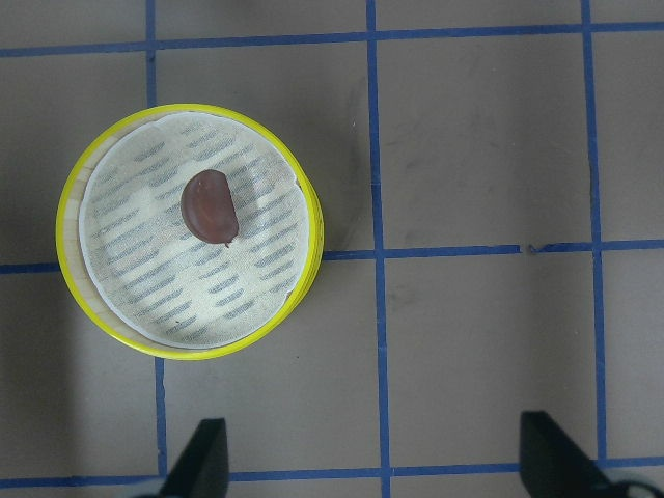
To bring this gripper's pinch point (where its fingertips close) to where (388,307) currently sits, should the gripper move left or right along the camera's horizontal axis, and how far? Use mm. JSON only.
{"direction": "right", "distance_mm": 44}

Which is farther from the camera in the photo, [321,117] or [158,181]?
[321,117]

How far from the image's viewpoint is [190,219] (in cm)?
42.8

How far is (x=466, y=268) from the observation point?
1.718 ft

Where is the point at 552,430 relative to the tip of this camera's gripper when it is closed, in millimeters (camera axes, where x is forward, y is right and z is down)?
(-29, 48, -10)

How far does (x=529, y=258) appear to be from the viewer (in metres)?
0.52

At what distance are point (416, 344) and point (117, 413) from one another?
0.34m

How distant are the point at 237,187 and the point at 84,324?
0.802 ft

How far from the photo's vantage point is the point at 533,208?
523 mm

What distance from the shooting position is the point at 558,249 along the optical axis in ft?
1.71

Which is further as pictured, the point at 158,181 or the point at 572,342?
the point at 572,342

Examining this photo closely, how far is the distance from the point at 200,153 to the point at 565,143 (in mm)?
384

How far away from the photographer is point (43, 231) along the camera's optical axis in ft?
1.72

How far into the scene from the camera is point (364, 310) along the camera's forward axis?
1.720ft

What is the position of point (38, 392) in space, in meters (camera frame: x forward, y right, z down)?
(0.525, -0.329, 0.162)

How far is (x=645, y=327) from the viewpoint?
523 mm

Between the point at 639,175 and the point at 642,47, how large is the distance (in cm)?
14.2

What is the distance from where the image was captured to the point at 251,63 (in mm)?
524

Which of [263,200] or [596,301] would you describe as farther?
[596,301]

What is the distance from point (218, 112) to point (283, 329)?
0.24 metres

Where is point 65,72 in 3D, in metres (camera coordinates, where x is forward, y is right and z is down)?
(0.524, -0.299, -0.191)

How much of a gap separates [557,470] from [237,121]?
1.208ft

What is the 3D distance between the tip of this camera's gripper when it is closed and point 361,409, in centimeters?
38.4

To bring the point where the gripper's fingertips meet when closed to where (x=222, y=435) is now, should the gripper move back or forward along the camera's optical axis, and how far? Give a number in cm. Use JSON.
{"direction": "back", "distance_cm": 2.0}

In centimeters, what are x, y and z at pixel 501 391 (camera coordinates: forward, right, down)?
(52.4, 17.9, 16.0)
